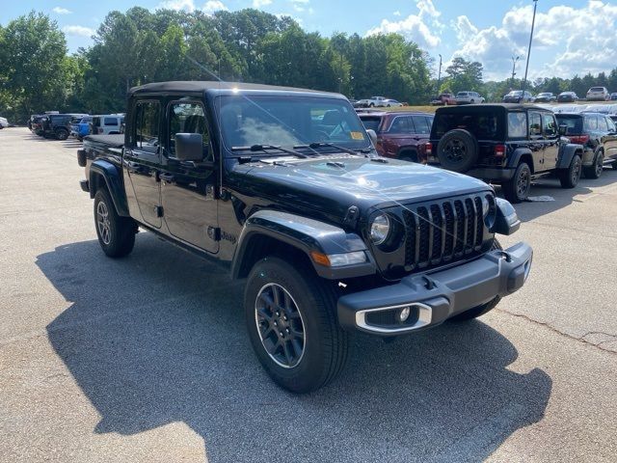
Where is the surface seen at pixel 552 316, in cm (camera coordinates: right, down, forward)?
(212, 74, 438)

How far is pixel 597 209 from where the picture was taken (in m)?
9.19

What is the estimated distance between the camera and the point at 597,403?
309 cm

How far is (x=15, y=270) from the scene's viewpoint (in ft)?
18.6

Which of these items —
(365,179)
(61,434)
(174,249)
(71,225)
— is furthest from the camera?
(71,225)

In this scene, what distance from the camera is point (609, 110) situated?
97.3ft

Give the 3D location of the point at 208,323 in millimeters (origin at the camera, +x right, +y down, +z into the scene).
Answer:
(-838, 774, 4242)

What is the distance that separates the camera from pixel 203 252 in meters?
4.20

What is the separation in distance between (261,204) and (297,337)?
93 centimetres

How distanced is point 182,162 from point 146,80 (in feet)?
170

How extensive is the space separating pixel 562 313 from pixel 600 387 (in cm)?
125

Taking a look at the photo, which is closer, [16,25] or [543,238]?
[543,238]

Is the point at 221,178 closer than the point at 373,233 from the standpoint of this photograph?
No

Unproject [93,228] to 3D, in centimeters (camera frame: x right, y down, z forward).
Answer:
(-323, -5, 761)

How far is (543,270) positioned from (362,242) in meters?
3.65

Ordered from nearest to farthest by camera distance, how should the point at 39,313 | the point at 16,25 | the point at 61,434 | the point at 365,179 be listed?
1. the point at 61,434
2. the point at 365,179
3. the point at 39,313
4. the point at 16,25

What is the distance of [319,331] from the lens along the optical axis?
2875mm

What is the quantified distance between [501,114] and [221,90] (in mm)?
6786

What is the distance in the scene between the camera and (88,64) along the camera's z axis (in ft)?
192

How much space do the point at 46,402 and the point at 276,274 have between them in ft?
5.32

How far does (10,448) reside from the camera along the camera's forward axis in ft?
8.84

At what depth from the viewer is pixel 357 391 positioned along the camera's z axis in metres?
3.25
